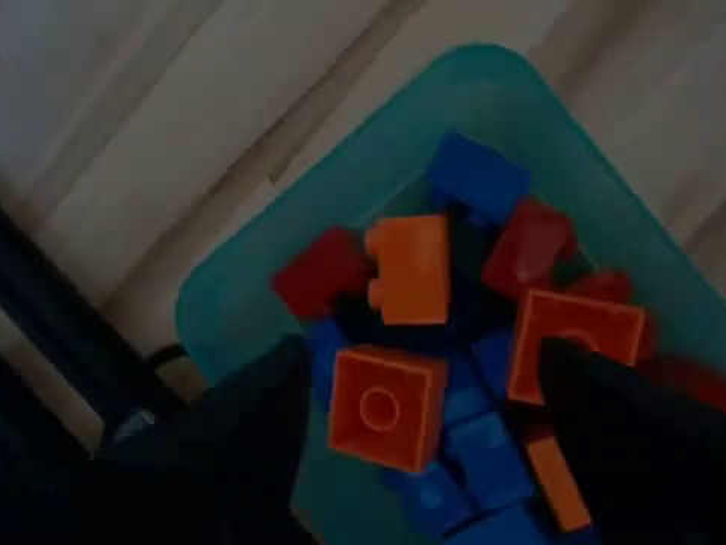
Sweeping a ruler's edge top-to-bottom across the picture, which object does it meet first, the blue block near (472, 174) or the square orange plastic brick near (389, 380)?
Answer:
The blue block.
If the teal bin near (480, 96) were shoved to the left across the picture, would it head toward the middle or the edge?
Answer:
The middle.
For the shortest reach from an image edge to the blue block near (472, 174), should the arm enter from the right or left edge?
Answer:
Right.
